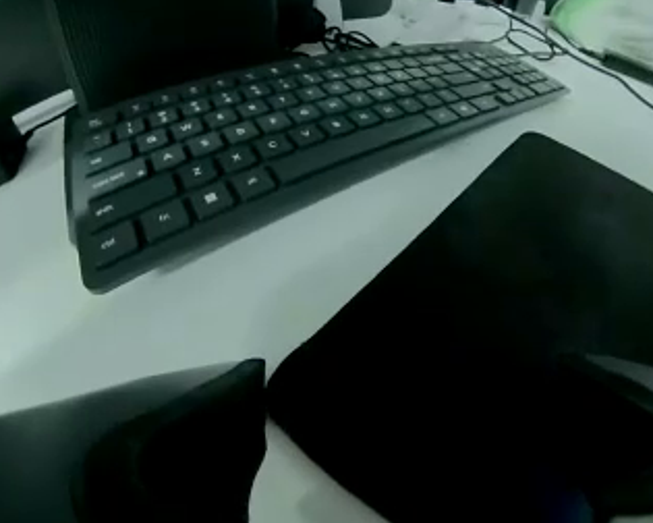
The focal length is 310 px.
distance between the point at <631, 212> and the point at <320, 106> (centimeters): 21.3
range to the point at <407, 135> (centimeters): 16.4
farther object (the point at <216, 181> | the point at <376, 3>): point at <376, 3>
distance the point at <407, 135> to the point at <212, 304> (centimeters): 13.1
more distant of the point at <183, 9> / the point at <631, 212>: point at <183, 9>
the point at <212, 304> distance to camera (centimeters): 13.5
